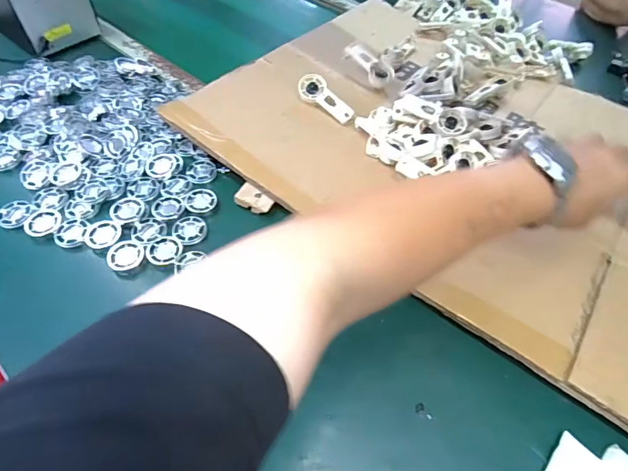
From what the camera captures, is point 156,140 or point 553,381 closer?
point 553,381

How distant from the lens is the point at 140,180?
534mm

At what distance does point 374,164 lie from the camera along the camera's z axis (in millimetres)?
555

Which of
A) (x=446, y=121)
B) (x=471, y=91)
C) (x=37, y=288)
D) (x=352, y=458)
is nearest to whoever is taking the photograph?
(x=352, y=458)

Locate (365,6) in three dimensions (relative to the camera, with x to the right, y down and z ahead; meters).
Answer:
(0.101, -0.449, 0.806)

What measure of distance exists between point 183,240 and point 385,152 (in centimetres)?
28.9

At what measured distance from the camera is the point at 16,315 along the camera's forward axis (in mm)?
421

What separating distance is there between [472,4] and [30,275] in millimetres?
941

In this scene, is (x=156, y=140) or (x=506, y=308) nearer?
(x=506, y=308)

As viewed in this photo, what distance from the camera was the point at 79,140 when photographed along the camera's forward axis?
1.838ft

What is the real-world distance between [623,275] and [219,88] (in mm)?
580

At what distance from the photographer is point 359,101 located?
64.3 centimetres

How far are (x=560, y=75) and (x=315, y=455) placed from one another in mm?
752

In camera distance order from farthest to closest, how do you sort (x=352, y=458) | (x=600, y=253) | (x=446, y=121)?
(x=446, y=121) → (x=600, y=253) → (x=352, y=458)

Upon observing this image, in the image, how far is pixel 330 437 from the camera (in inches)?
15.04

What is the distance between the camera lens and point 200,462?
0.14 metres

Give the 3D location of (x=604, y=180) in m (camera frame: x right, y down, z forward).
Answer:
(0.257, -0.049, 0.371)

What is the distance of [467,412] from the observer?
15.50 inches

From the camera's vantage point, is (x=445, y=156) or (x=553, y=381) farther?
(x=445, y=156)

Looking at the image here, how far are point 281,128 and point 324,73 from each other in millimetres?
149

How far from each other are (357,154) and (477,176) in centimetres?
26.8

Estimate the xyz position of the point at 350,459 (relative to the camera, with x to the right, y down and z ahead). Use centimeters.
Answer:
(3.3, 20.5, 37.5)

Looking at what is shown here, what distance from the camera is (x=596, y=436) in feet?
1.23
